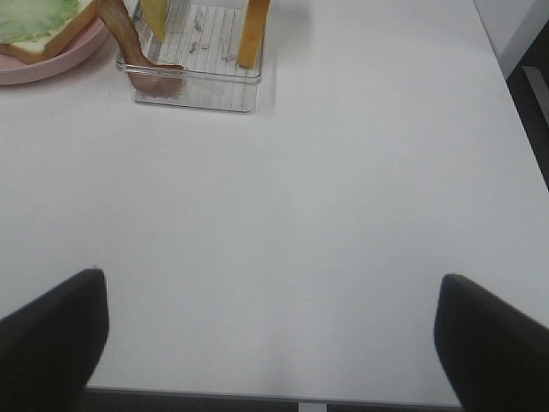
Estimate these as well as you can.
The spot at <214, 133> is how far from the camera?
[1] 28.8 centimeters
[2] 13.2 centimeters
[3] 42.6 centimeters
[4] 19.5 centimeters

[3] 42.6 centimeters

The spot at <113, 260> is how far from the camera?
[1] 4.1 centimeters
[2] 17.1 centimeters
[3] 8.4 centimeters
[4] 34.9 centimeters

[4] 34.9 centimeters

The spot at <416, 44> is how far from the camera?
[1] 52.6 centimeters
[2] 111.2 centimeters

[1] 52.6 centimeters

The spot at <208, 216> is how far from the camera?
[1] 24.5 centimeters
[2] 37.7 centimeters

[2] 37.7 centimeters

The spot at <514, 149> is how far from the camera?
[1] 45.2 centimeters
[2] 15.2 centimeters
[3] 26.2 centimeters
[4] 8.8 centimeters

[1] 45.2 centimeters

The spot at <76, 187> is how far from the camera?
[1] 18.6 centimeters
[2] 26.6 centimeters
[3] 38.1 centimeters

[3] 38.1 centimeters

